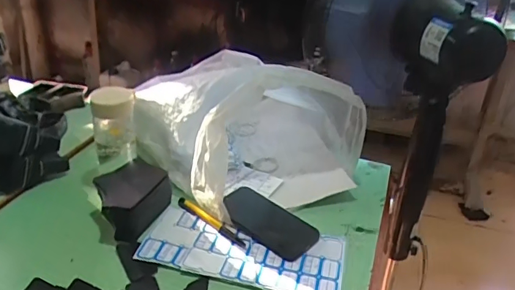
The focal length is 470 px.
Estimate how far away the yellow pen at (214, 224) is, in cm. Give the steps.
Edge pixels: (178, 199), (245, 245)
Physical size parallel to the image plane ≈ 11.5 cm
Apparent size = √((245 - 178)² + (245 - 199)²) = 81 px
Distance from the camera = focal length · physical size / apparent size = 470 · 11.5 / 81 = 66.7 cm
